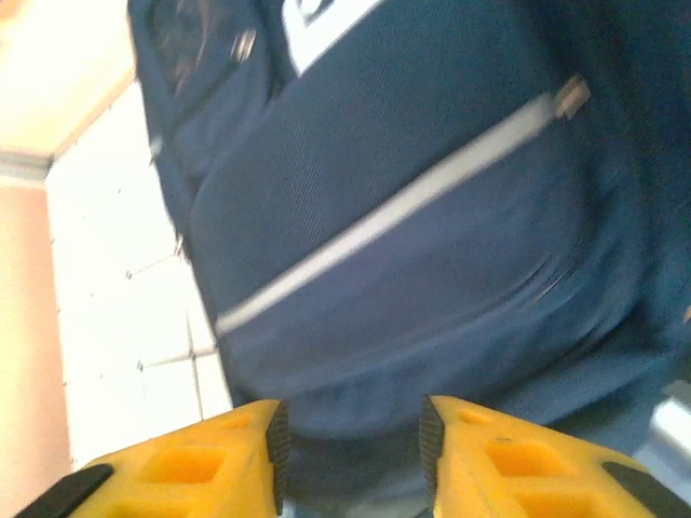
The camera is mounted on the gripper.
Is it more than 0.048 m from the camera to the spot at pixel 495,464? Yes
